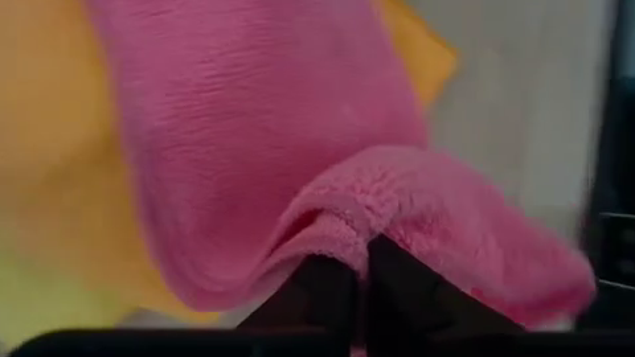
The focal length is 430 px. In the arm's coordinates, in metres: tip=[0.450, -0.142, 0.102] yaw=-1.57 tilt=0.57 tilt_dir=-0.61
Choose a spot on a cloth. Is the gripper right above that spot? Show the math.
Cloth: pixel (5, 155)
Where the gripper would land: (292, 239)
Gap right in the picture ≈ -0.097 m
Gap up in the picture ≈ 0.028 m
Picture right, in the arm's axes = (cos(yaw), sin(yaw)) = (cos(-1.57), sin(-1.57)) = (0.001, -1.000)
Picture up, in the arm's axes = (-sin(yaw), cos(yaw)) = (1.000, 0.001)
Move = gap right × picture right + gap up × picture up = -0.097 × (0.001, -1.000) + 0.028 × (1.000, 0.001) = (0.028, 0.097) m
Goal = tip + move = (0.450, -0.142) + (0.028, 0.097) = (0.478, -0.045) m
Length of the move = √(0.028² + 0.097²) = 0.101 m
Lined up (within 0.02 m)? 0.101 ≥ 0.02, so no
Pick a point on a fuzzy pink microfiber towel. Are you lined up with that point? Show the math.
Fuzzy pink microfiber towel: pixel (285, 167)
Where the gripper would land: (292, 239)
Gap right in the picture ≈ -0.004 m
Gap up in the picture ≈ 0.027 m
Picture right, in the arm's axes = (cos(yaw), sin(yaw)) = (cos(-1.57), sin(-1.57)) = (0.001, -1.000)
Picture up, in the arm's axes = (-sin(yaw), cos(yaw)) = (1.000, 0.001)
Move = gap right × picture right + gap up × picture up = -0.004 × (0.001, -1.000) + 0.027 × (1.000, 0.001) = (0.027, 0.004) m
Goal = tip + move = (0.450, -0.142) + (0.027, 0.004) = (0.477, -0.138) m
Length of the move = √(0.027² + 0.004²) = 0.027 m
Lined up (within 0.02 m)? 0.027 ≥ 0.02, so no
